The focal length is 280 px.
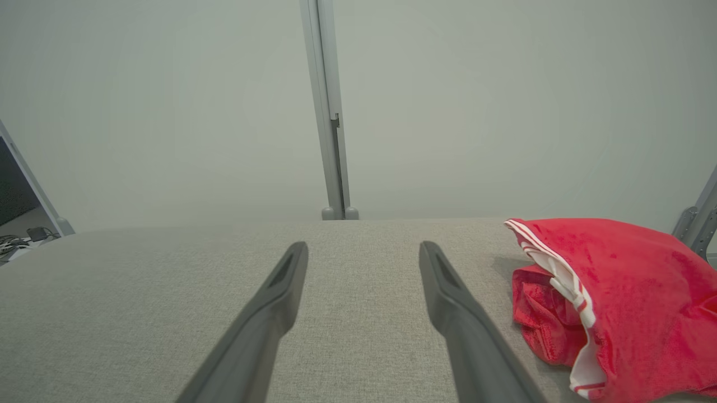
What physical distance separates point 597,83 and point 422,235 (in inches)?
23.26

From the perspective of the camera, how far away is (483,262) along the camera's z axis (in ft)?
1.177

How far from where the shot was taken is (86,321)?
0.311 m

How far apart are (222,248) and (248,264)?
79 millimetres

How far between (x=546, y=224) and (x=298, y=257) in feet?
1.041

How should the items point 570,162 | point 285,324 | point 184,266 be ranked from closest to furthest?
point 285,324, point 184,266, point 570,162

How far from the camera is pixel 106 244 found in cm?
49.8

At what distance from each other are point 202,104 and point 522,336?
86.1cm

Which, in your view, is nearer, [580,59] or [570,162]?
[580,59]

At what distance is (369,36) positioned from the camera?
2.050 feet

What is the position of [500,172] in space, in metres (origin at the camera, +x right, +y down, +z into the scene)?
(0.389, -0.133, 0.733)

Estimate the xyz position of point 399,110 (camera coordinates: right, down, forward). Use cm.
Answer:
(11.1, -28.0, 69.2)

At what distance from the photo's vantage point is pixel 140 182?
0.877 metres

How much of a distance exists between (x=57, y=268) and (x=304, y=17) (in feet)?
2.244

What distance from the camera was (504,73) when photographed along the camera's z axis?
62.4 cm

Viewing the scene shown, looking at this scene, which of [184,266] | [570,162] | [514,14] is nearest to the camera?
[184,266]

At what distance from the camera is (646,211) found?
0.728 m

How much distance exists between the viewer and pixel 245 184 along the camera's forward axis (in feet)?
2.765

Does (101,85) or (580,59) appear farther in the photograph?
(101,85)

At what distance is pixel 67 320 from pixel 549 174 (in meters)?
0.977

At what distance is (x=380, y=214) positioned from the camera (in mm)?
836

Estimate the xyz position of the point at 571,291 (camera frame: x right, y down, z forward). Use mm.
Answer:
(174, 56, 216)

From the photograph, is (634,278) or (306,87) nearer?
(634,278)
